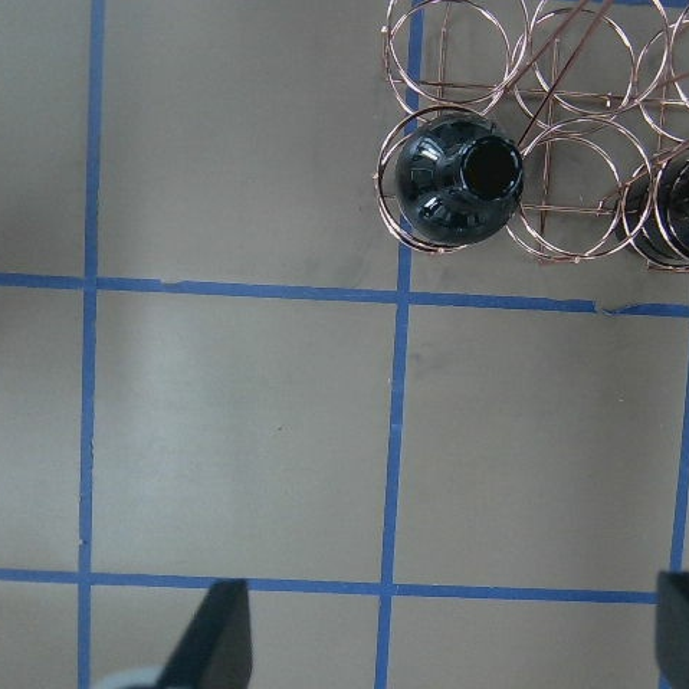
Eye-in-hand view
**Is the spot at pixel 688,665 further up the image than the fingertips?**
no

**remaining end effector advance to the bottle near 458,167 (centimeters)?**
13.1

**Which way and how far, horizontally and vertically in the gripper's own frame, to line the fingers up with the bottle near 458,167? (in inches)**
right: 0.5 / up: 4.6

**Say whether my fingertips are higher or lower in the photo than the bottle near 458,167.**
lower

